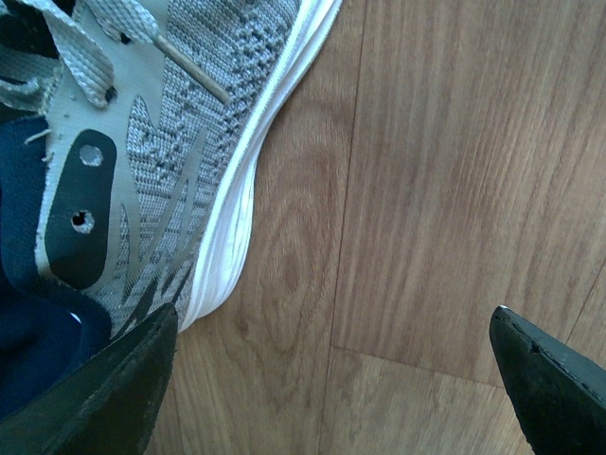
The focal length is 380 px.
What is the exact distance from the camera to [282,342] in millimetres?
222

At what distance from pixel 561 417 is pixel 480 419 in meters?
0.155

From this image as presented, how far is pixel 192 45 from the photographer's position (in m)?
0.096

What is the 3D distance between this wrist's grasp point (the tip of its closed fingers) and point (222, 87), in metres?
0.072

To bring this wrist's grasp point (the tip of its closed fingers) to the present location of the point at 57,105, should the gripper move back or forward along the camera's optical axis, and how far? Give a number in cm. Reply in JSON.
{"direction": "back", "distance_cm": 2.4}

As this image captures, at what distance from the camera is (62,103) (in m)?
0.076

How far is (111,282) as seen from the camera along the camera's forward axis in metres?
0.102

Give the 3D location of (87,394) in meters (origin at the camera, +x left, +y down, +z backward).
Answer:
(0.038, 0.029, -0.066)

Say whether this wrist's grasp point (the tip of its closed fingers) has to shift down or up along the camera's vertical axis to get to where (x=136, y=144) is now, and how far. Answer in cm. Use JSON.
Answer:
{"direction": "up", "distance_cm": 4.4}

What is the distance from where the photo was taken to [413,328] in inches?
7.64

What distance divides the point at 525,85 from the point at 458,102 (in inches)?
0.92

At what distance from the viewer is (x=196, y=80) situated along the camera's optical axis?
0.335 feet

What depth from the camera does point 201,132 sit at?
0.111 m

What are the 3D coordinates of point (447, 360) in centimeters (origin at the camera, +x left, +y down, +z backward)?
(-7.6, 6.8, -19.7)

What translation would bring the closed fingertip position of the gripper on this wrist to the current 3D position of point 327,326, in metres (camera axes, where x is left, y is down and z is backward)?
(-0.006, 0.030, -0.108)

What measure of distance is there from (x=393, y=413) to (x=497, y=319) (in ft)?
0.497

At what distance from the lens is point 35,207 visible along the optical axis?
0.075m

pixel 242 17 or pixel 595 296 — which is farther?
pixel 595 296

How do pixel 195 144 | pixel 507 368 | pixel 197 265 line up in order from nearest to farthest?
1. pixel 507 368
2. pixel 195 144
3. pixel 197 265

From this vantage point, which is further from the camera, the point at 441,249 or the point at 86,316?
the point at 441,249

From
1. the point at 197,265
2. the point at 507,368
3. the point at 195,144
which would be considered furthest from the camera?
the point at 197,265

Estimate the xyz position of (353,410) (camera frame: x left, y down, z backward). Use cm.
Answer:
(-3.1, 11.0, -23.0)

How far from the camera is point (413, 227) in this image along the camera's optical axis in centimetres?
17.2

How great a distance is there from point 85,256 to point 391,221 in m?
0.126

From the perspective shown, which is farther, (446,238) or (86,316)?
(446,238)

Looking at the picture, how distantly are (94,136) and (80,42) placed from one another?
0.061 feet

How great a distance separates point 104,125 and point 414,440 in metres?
0.236
